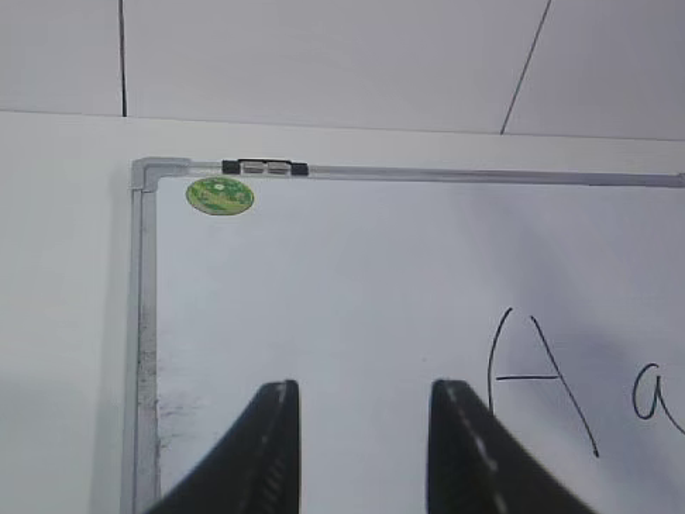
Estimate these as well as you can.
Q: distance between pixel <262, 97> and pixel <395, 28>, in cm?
approx. 14.1 cm
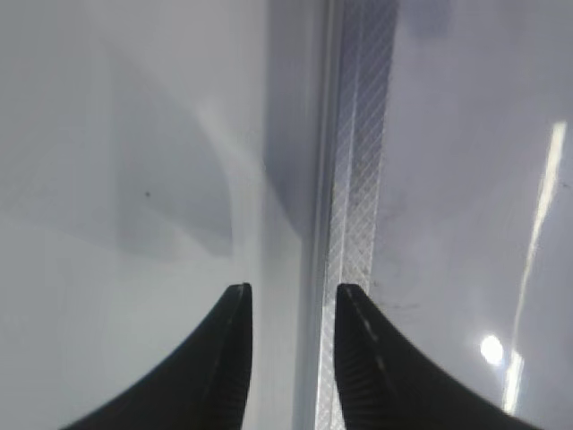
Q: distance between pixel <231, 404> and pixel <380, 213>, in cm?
approx. 8.4 cm
